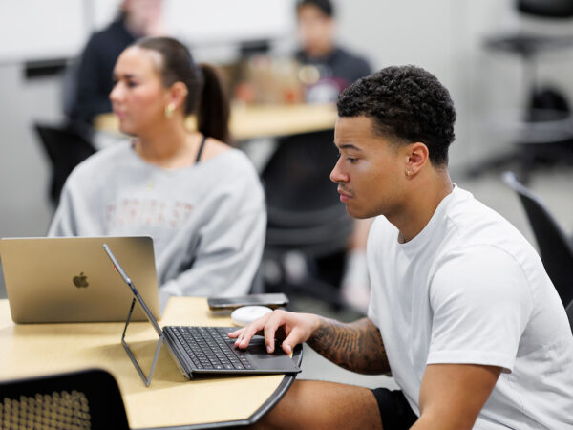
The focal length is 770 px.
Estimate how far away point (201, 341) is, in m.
1.441
